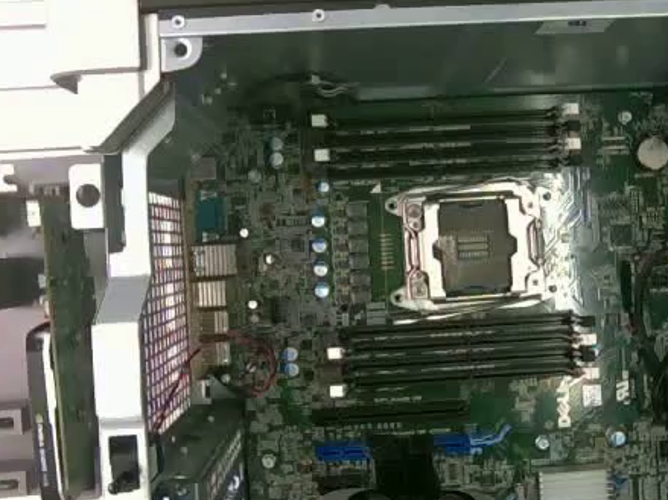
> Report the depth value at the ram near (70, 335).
Somewhere near 32.1 cm.
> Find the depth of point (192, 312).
I'd estimate 33.3 cm.
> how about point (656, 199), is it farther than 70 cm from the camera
no
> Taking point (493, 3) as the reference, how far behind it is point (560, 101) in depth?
It's 14.0 cm farther away.
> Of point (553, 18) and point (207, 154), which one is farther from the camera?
Probably point (207, 154).
